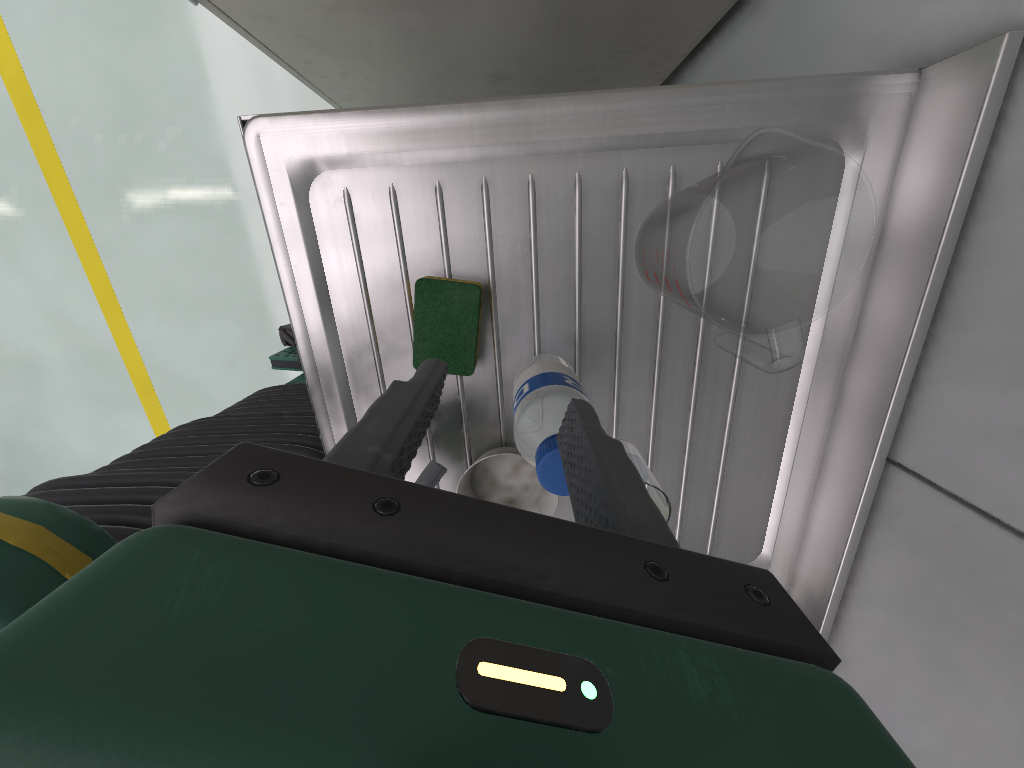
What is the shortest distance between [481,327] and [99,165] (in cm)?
154.5

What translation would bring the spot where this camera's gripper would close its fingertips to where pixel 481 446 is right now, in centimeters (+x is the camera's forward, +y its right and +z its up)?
(27.7, -3.4, -6.8)

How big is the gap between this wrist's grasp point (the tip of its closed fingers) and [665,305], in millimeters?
288

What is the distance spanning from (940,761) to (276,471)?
2.080ft

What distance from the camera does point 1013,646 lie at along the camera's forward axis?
0.298 meters

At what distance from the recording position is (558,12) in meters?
0.567

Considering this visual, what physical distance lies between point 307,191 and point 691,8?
64.8 cm

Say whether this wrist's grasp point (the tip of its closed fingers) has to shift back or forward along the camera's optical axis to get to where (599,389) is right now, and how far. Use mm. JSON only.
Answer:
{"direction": "forward", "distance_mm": 251}

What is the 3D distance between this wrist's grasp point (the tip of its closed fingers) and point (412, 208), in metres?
0.276

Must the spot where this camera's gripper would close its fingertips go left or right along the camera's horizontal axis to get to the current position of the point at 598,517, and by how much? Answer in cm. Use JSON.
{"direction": "right", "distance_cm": 3.0}

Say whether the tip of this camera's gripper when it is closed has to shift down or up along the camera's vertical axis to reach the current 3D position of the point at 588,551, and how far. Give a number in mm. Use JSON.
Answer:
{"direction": "down", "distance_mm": 22}

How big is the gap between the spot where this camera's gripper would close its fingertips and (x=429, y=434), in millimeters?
290

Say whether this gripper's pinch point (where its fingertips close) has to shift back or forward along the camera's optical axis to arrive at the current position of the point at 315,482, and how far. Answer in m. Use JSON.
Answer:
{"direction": "back", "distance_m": 0.120}

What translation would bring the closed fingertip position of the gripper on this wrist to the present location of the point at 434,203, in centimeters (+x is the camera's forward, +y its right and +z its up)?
(18.4, -7.2, 18.6)

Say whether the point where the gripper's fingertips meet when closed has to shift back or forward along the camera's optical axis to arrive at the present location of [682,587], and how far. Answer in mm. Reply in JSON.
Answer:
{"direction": "back", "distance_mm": 118}

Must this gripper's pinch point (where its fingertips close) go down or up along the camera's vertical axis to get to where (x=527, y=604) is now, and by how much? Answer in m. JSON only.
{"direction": "down", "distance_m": 0.023}

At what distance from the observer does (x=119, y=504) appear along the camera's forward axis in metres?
0.485

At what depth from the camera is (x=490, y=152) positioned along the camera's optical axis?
0.352 m

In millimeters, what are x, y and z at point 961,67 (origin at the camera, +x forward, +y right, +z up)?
(298, 356, 250)

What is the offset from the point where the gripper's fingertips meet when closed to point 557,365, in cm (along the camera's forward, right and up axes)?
(19.1, 4.9, 2.7)
